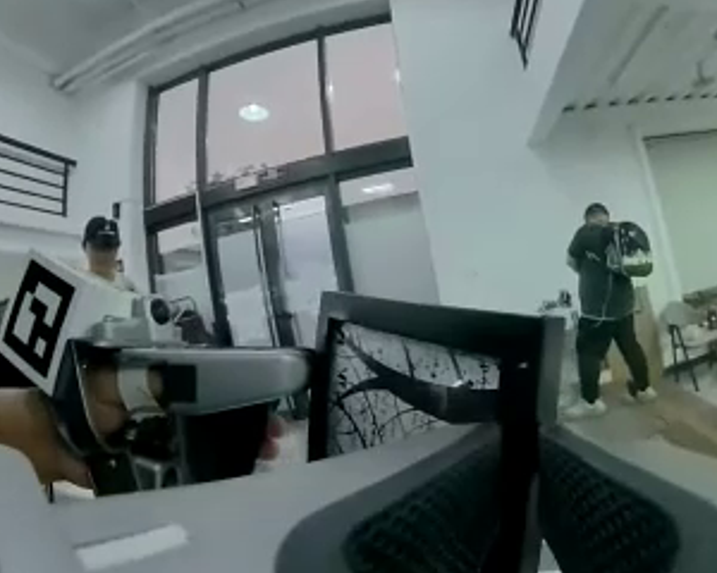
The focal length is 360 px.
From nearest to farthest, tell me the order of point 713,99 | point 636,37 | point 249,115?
point 636,37, point 713,99, point 249,115

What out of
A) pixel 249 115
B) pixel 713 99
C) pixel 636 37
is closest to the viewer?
pixel 636 37

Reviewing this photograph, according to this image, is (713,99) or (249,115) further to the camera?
(249,115)

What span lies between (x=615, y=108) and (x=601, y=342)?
2540mm

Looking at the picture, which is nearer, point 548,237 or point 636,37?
point 636,37

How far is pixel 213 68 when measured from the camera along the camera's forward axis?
14.747 ft

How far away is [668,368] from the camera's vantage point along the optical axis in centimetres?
266.4

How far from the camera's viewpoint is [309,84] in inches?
160.59

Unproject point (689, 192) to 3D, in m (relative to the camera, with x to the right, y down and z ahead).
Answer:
(3.421, -0.981, 2.630)

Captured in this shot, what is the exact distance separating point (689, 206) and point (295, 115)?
461.1cm

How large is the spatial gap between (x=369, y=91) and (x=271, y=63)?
4.620ft

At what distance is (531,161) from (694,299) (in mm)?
2337

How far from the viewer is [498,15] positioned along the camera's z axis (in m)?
3.105

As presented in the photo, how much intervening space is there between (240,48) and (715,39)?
16.897 ft

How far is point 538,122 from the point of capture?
2608 millimetres

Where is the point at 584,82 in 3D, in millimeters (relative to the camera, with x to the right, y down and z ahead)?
(1763, -1748, 2306)

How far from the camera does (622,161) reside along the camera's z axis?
2.786 m

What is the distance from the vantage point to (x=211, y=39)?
405.3cm

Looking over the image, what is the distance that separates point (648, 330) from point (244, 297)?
4307 millimetres

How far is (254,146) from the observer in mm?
4262

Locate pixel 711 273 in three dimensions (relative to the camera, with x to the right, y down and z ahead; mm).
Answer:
(3627, -38, 2576)

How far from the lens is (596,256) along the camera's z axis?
2128mm

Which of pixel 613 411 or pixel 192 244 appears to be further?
pixel 192 244
